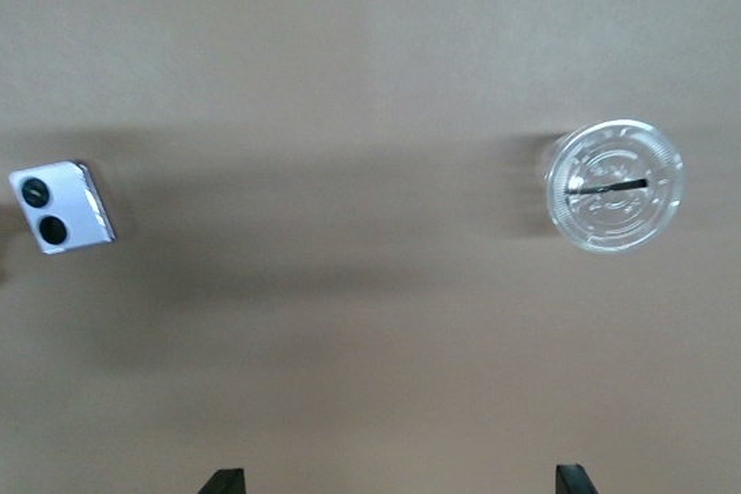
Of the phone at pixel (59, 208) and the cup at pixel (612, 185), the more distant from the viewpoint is the phone.
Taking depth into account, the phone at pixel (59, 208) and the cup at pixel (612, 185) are 53 cm apart.
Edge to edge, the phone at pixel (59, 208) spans 8 cm.
